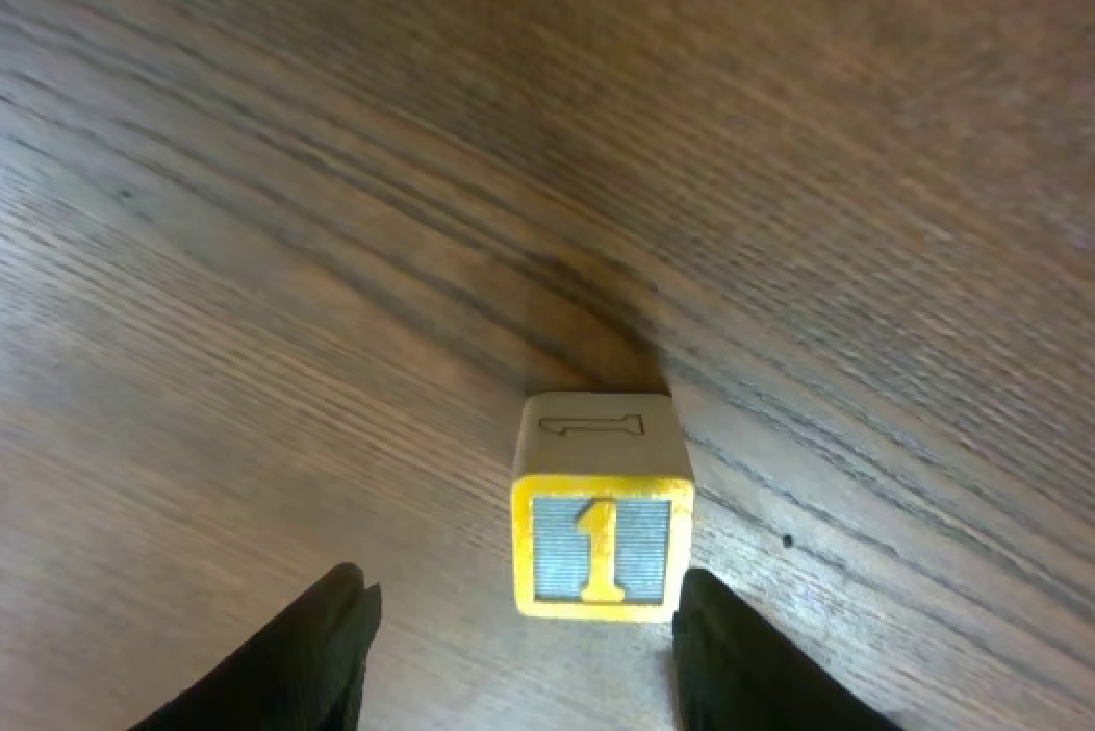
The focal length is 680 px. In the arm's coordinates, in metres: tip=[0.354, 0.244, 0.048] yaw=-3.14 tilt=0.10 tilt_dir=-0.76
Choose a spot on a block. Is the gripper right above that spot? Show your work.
Block: pixel (604, 490)
Where the gripper would land: (528, 512)
Offset right in the picture ≈ 0.013 m
Offset up in the picture ≈ 0.005 m
Picture right, in the arm's axes = (cos(yaw), sin(yaw)) = (cos(-3.14), sin(-3.14)) = (-1.000, -0.002)
Picture up, in the arm's axes = (-sin(yaw), cos(yaw)) = (0.002, -1.000)
Move = offset right × picture right + offset up × picture up = 0.013 × (-1.000, -0.002) + 0.005 × (0.002, -1.000) = (-0.013, -0.005) m
Goal = tip + move = (0.354, 0.244) + (-0.013, -0.005) = (0.341, 0.239) m
Length of the move = √((-0.013)² + (-0.005)²) = 0.014 m
Lined up (within 0.02 m)? 0.014 < 0.02, so yes
